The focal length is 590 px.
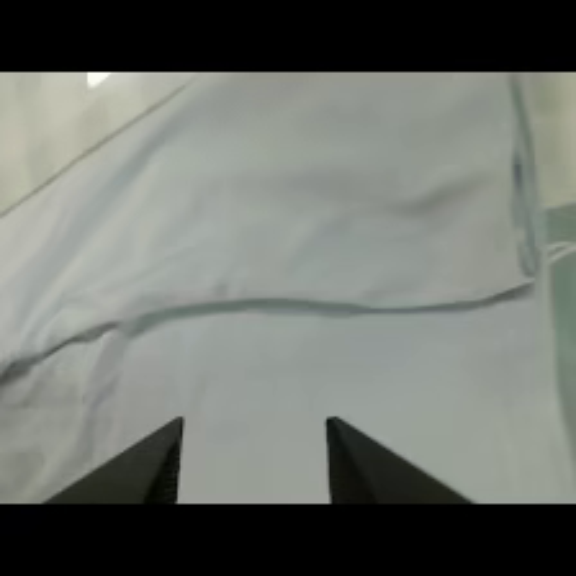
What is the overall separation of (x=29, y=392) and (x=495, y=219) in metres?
0.427

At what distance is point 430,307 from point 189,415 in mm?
192

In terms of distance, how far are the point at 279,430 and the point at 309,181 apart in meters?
0.148

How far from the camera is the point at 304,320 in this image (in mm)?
335

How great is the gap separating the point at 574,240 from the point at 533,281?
23 mm

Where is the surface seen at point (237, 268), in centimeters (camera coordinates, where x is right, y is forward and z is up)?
(-0.8, 36.3, 3.2)

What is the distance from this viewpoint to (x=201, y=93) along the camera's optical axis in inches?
14.38

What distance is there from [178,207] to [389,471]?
279 mm

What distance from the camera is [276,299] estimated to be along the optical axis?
0.347 metres

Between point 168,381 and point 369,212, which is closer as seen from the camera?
point 369,212

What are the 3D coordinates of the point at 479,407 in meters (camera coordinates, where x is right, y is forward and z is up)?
(0.108, 0.277, -0.041)

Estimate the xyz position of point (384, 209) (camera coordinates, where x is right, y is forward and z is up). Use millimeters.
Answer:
(67, 295, 55)

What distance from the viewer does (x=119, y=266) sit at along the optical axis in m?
0.437

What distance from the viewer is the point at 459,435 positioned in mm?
285

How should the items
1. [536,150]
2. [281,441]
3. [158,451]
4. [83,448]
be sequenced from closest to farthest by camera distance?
[158,451], [536,150], [281,441], [83,448]

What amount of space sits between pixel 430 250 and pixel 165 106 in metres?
0.206

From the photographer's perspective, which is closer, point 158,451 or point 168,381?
point 158,451

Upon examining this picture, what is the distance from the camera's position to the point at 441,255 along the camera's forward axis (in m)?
0.279

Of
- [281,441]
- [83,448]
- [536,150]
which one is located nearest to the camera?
[536,150]

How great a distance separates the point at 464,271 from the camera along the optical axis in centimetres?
27.3

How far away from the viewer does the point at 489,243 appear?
0.264m

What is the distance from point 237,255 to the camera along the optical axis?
362 mm

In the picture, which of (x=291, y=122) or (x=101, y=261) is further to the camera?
(x=101, y=261)
